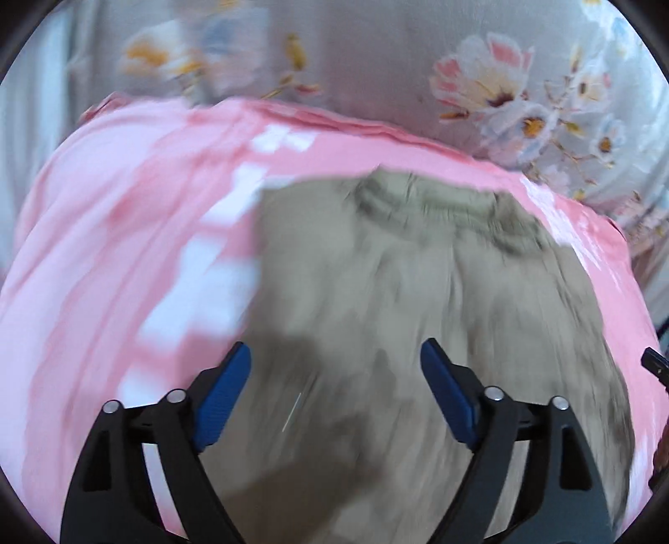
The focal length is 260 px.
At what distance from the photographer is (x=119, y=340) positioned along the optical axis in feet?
0.516

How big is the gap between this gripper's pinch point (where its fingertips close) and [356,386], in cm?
4.1

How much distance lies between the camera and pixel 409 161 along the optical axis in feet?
1.287

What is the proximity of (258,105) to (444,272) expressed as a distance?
418 mm

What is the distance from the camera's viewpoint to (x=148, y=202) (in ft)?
0.801

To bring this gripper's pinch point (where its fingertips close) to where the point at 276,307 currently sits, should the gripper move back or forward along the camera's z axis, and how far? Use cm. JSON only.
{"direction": "forward", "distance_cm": 4.5}

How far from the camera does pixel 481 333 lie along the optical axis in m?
0.179

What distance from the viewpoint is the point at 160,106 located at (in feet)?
0.994

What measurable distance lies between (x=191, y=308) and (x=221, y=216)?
118 mm

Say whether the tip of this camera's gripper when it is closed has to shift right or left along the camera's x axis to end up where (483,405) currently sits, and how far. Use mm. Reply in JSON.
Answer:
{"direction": "right", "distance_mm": 46}

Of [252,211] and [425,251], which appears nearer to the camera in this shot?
[425,251]

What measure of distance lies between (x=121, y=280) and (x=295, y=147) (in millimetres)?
303

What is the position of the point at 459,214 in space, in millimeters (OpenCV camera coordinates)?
(154, -69, 285)

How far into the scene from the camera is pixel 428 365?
0.096 metres

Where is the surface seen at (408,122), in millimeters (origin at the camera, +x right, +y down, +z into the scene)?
(138, -276, 408)

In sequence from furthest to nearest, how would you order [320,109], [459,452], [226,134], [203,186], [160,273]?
[320,109] > [226,134] > [203,186] > [160,273] > [459,452]

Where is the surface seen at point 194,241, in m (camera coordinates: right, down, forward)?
(-0.145, -0.031, 0.238)

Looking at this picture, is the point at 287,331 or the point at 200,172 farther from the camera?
the point at 200,172

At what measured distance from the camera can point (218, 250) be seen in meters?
0.238

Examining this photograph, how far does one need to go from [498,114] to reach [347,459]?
0.544 m

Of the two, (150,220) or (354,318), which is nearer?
(354,318)

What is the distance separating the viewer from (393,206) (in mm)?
266

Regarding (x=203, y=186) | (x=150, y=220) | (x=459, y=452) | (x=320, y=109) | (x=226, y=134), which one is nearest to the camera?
(x=459, y=452)

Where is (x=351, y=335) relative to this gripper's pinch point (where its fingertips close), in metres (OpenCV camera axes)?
(0.012, 0.007, 0.035)

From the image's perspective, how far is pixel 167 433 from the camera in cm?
5.0

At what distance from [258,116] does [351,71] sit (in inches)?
7.22

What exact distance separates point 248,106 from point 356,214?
1.077ft
